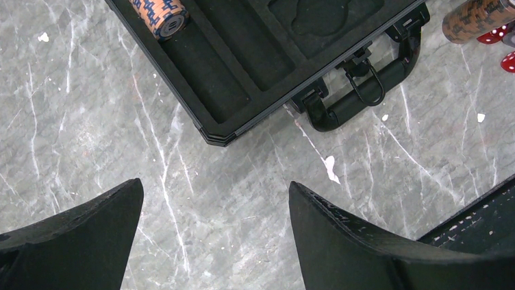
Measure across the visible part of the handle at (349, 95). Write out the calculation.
Actual span ≈ 13.8 cm
Edges: (310, 121), (419, 51)
Apparent span = sqrt((419 - 310)^2 + (121 - 51)^2) = 130 px
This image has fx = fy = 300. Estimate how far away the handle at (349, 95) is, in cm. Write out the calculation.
Depth = focal length * actual span / apparent span = 300 * 13.8 / 130 = 31.8 cm
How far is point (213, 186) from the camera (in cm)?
33.5
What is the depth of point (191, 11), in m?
0.280
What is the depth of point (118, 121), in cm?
33.6
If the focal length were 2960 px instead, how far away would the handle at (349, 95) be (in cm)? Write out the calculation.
Depth = focal length * actual span / apparent span = 2960 * 13.8 / 130 = 314.2 cm
